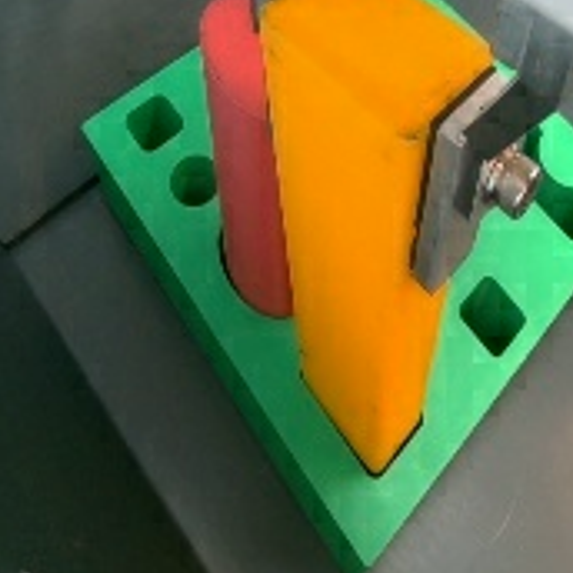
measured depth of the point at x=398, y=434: 0.209 m.
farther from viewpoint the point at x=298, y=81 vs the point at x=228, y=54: The point at x=228, y=54.
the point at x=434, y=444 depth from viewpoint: 0.231 m.
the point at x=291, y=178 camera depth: 0.152 m.
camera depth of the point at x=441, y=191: 0.110 m.
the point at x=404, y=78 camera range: 0.112 m.
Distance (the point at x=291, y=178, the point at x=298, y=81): 0.030 m.
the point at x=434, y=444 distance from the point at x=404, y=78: 0.153 m.
